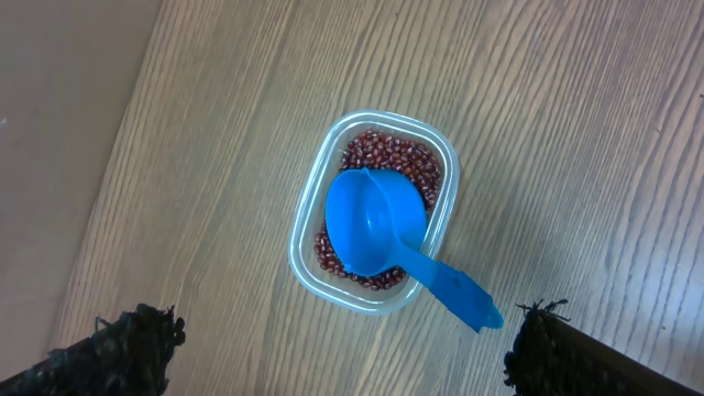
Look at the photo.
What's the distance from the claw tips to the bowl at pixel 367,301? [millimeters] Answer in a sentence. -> The bowl at pixel 367,301 lies roughly 211 millimeters from the fingertips.
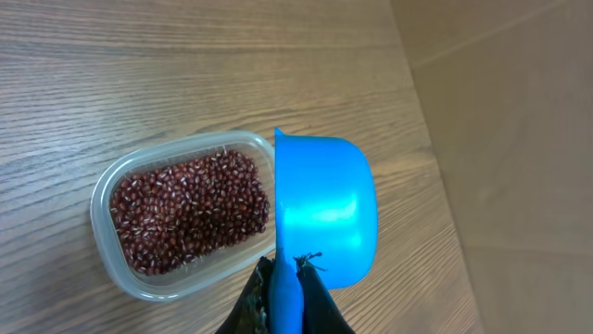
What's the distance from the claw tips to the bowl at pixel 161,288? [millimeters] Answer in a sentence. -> The bowl at pixel 161,288 lies roughly 172 millimeters from the fingertips.
